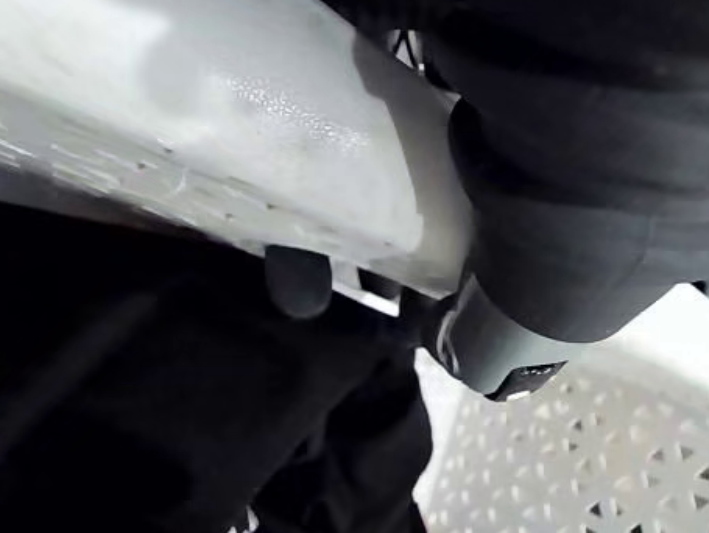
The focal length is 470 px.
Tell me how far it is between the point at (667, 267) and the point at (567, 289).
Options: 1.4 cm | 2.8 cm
1.4 cm

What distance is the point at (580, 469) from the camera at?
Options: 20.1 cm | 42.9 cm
20.1 cm

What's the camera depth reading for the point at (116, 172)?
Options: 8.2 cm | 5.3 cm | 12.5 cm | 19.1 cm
8.2 cm

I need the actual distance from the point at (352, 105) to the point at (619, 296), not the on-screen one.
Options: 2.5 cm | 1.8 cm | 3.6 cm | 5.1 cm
5.1 cm

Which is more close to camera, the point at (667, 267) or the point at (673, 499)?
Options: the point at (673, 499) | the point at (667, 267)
the point at (667, 267)

